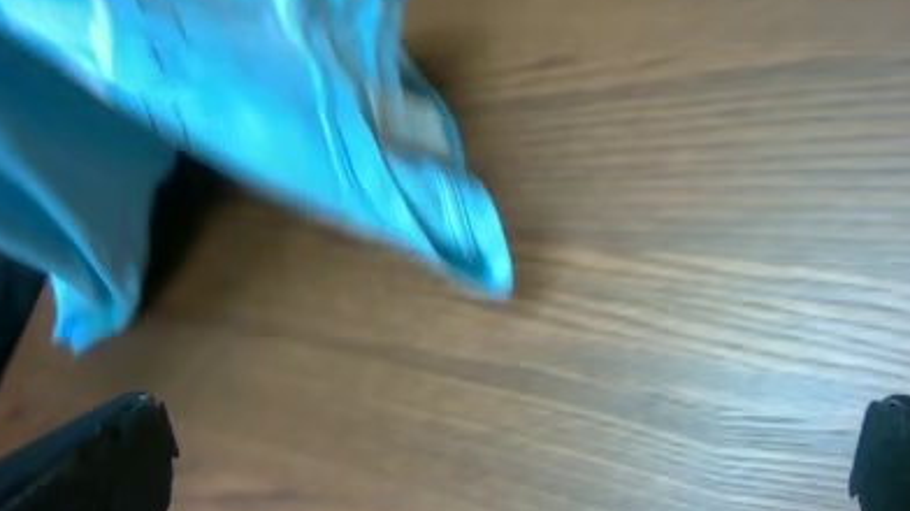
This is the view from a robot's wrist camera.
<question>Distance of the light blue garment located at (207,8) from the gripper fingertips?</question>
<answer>roughly 28.3 cm</answer>
